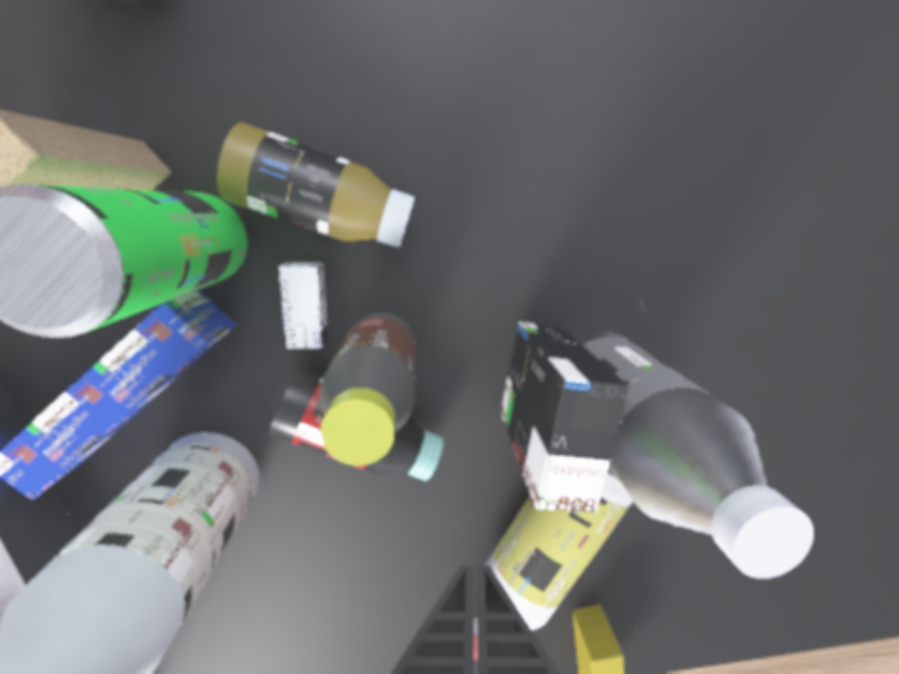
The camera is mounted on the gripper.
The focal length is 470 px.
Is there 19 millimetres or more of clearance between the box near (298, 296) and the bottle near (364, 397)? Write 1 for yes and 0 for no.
0
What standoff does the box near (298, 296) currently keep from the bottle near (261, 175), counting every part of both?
21 millimetres.
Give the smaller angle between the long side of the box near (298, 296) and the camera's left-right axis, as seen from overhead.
89 degrees.
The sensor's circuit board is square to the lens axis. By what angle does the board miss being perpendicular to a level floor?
74 degrees.
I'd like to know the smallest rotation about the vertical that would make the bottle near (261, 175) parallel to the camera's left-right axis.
19 degrees.
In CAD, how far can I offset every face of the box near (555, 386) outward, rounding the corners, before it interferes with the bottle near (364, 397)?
66 millimetres.
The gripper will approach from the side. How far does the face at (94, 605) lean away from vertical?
29 degrees.
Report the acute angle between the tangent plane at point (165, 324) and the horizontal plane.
0 degrees.
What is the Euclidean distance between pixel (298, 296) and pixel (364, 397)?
118 millimetres.
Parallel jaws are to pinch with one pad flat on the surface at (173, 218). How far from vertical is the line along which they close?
90 degrees.
